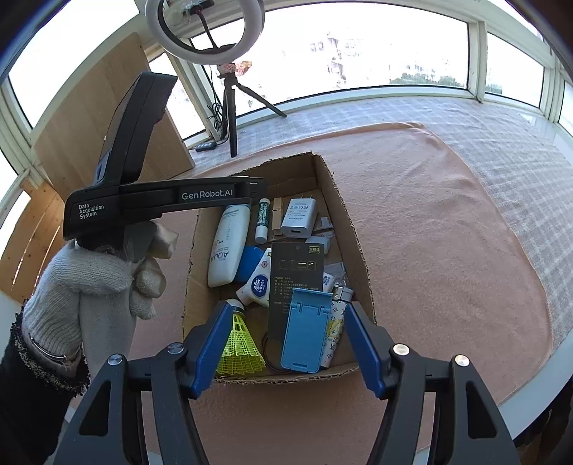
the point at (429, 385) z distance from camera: 5.9 cm
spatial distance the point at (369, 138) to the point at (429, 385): 42.9 cm
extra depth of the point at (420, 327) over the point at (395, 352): 11.9 cm
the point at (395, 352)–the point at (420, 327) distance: 16.0 cm
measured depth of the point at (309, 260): 20.6 cm
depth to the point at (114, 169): 9.0 cm
